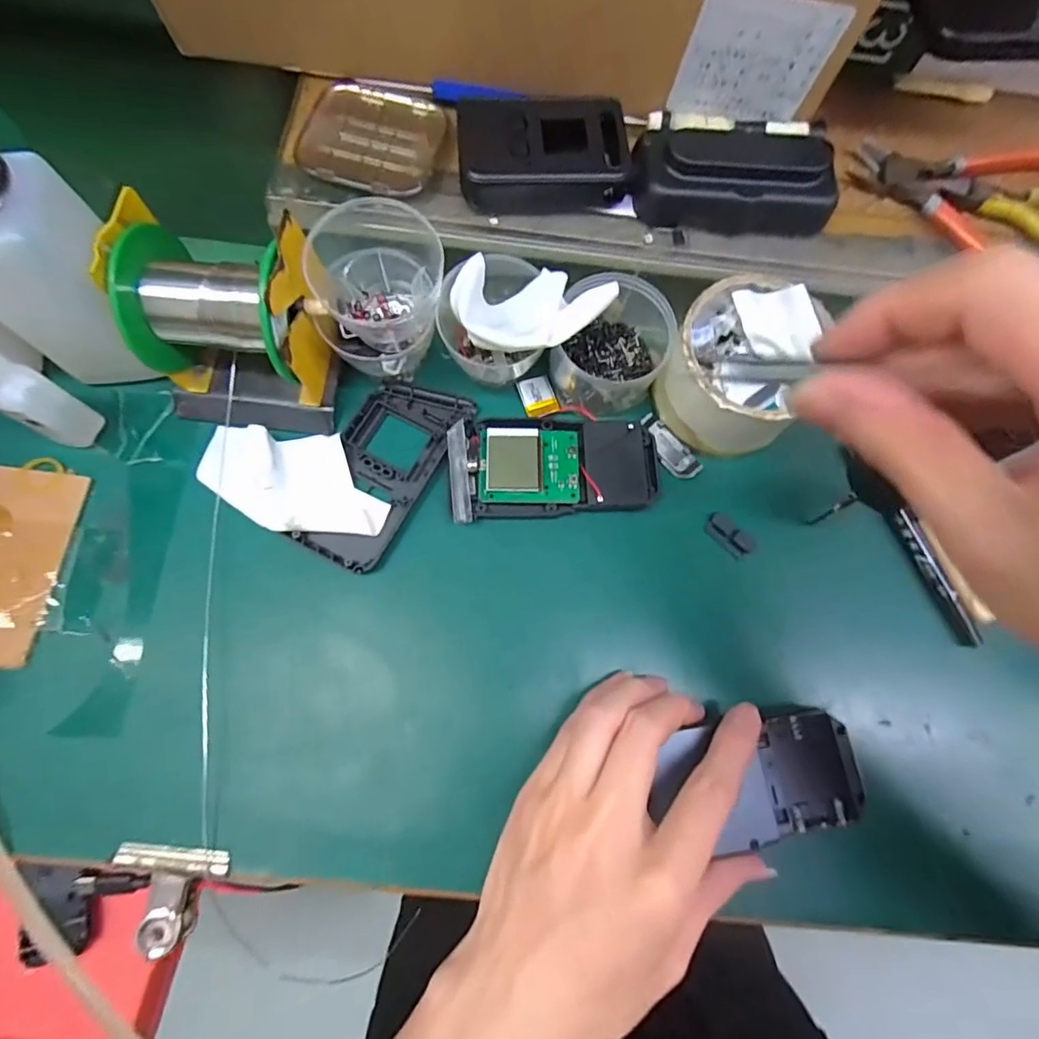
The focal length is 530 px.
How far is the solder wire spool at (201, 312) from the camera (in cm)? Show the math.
Opposite edges: (116, 325), (287, 326)
Real size ~ 8.8 cm
Size in pixels = sqrt((287 - 116)**2 + (326 - 325)**2) = 171 px
Depth = focal length * real size / size in pixels = 530 * 8.8 / 171 = 27.3 cm
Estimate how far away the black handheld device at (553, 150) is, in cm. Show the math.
Opposite edges: (458, 157), (631, 157)
Real size ~ 9.1 cm
Size in pixels = 631 - 458 = 173 px
Depth = focal length * real size / size in pixels = 530 * 9.1 / 173 = 27.9 cm
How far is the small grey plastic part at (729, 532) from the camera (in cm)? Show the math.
Opposite edges: (708, 517), (750, 554)
Real size ~ 3.2 cm
Size in pixels = sqrt((750 - 708)**2 + (554 - 517)**2) = 56 px
Depth = focal length * real size / size in pixels = 530 * 3.2 / 56 = 30.3 cm
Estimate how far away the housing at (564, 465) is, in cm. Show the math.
Opposite edges: (449, 473), (656, 459)
Real size ~ 11.7 cm
Size in pixels = sqrt((656 - 449)**2 + (473 - 459)**2) = 207 px
Depth = focal length * real size / size in pixels = 530 * 11.7 / 207 = 30.0 cm
